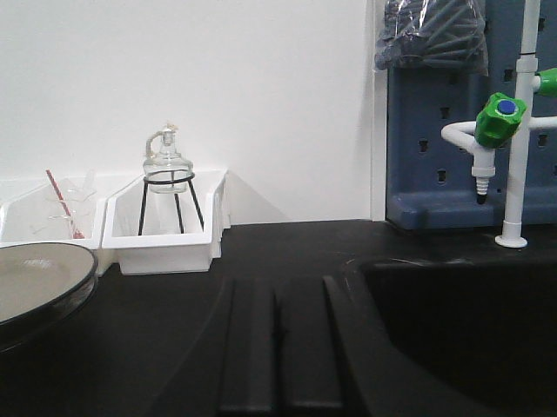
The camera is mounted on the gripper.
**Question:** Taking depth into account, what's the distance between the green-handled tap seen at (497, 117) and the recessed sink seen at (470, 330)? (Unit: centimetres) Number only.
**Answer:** 34.5

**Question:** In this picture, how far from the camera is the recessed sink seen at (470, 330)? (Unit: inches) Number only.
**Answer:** 25.0

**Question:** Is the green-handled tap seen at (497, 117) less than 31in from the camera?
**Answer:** Yes.

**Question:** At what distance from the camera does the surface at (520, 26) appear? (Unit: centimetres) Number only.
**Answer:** 71.9

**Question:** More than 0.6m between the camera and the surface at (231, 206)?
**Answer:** Yes.

